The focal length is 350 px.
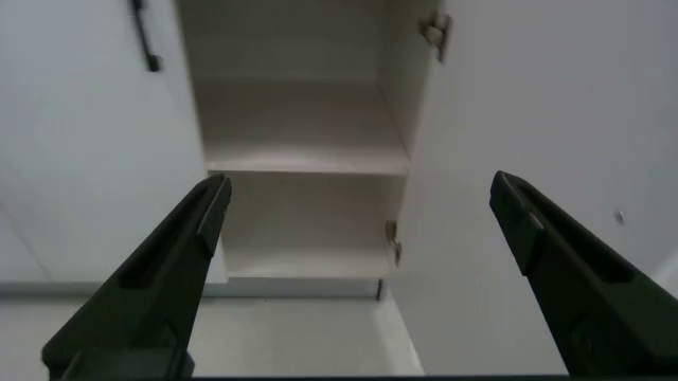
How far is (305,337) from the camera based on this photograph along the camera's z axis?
78.7cm

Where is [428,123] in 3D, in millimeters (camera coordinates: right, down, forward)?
(150, -111, 556)

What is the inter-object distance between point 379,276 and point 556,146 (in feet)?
1.81

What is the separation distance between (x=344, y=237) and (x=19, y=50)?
2.203ft

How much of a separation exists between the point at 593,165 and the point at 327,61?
0.81m

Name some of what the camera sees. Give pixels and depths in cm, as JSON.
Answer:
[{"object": "cupboard shelf", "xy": [302, 158], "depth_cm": 64.6}]

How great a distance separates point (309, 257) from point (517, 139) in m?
0.56

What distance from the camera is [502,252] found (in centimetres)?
38.5

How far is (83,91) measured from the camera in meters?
0.53

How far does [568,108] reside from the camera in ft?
0.96

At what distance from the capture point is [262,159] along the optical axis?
63.8cm

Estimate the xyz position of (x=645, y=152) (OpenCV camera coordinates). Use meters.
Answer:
(0.212, -0.027, 0.233)

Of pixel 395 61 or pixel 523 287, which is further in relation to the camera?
pixel 395 61

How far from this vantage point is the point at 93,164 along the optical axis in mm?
608

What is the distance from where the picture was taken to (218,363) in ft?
2.41

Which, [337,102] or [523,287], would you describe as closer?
[523,287]

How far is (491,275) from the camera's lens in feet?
1.34

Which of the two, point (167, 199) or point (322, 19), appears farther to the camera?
point (322, 19)
